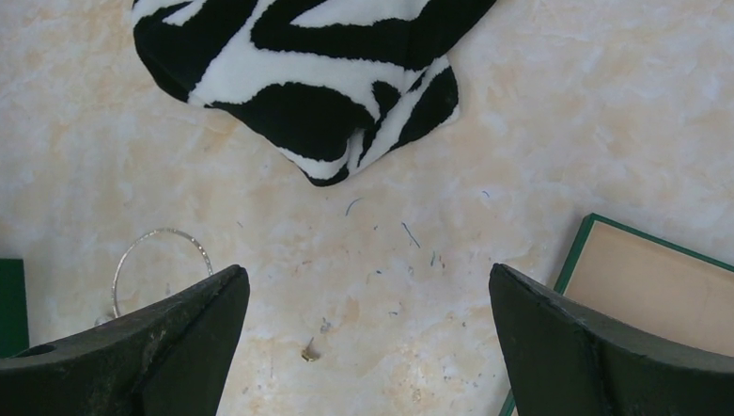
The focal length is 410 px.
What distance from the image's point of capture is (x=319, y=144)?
0.283 meters

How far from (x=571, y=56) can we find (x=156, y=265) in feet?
1.308

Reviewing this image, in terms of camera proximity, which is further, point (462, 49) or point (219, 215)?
point (219, 215)

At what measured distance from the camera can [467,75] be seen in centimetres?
33.2

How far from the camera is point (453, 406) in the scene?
292mm

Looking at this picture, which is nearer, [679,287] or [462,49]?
[679,287]

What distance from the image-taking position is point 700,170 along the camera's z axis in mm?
275

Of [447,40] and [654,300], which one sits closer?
[654,300]

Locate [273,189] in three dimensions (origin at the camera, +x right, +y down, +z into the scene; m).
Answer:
(-0.082, -0.016, 0.360)

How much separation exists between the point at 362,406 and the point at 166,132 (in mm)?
310

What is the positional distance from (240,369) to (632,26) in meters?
0.415

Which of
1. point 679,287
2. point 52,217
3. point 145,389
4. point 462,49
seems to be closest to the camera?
point 145,389

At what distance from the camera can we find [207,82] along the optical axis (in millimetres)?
307

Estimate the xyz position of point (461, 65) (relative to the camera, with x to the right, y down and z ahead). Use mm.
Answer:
(78, -117, 334)

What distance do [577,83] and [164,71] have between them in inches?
12.94

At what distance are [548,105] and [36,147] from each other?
20.16 inches

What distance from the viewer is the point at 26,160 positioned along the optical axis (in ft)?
1.451

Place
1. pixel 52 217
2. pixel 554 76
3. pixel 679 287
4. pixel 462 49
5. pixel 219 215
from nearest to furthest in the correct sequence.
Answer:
pixel 679 287 < pixel 554 76 < pixel 462 49 < pixel 219 215 < pixel 52 217

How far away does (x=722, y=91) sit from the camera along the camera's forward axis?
0.920ft

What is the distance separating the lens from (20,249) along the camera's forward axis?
1.391 feet

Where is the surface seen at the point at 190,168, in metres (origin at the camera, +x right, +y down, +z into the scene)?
(-0.166, -0.037, 0.386)

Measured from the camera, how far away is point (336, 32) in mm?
280

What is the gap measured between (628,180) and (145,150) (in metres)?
0.424
